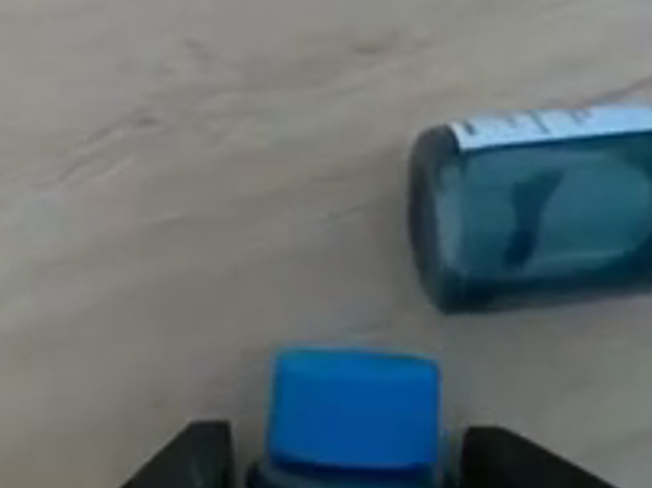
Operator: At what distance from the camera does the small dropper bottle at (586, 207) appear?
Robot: Approximately 9.7 cm.
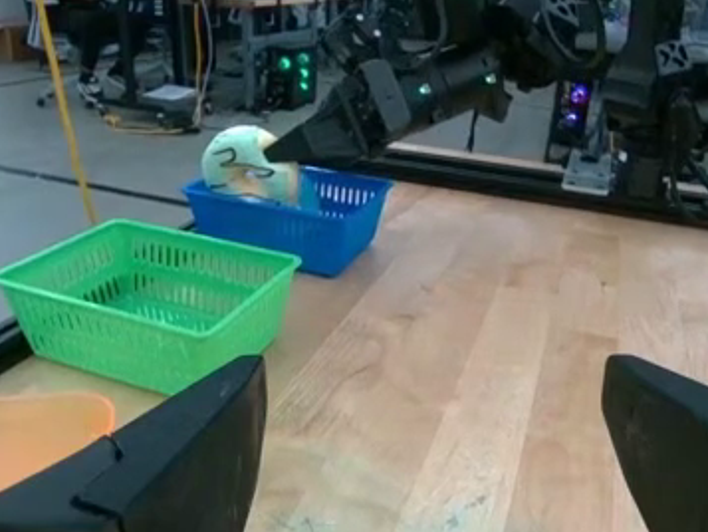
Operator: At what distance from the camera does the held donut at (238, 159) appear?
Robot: Approximately 52.6 cm.
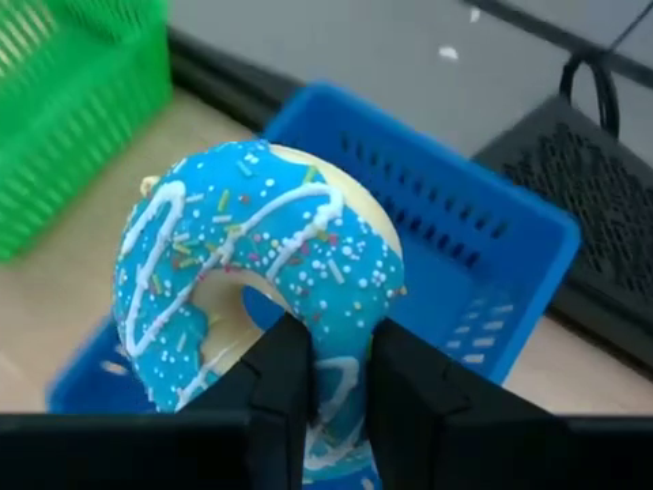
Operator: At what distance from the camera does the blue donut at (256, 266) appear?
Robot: Approximately 8.7 cm.
